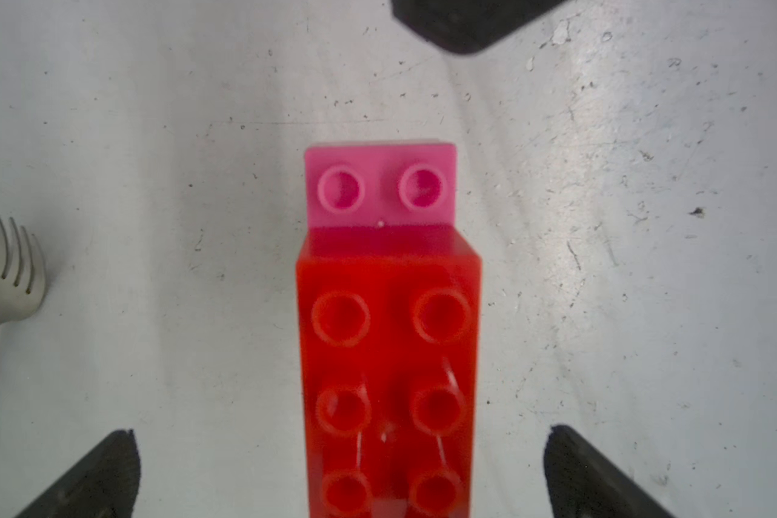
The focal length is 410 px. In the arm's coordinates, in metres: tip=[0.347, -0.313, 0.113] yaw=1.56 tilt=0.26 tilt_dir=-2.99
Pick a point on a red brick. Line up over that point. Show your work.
Red brick: pixel (389, 382)
Going straight down, the gripper lands at: (333, 444)
Error right in the picture ~ 0.012 m
Error up in the picture ~ 0.026 m
Picture right, in the arm's axes = (cos(yaw), sin(yaw)) = (cos(1.56), sin(1.56)) = (0.011, 1.000)
Picture up, in the arm's axes = (-sin(yaw), cos(yaw)) = (-1.000, 0.011)
Move = error right * picture right + error up * picture up = 0.012 * (0.011, 1.000) + 0.026 * (-1.000, 0.011) = (-0.026, 0.012) m
Goal = tip + move = (0.347, -0.313) + (-0.026, 0.012) = (0.321, -0.301) m
Distance to move = sqrt((-0.026)**2 + 0.012**2) = 0.029 m
Lined up before the move (within 0.02 m)? 0.029 >= 0.02, so no
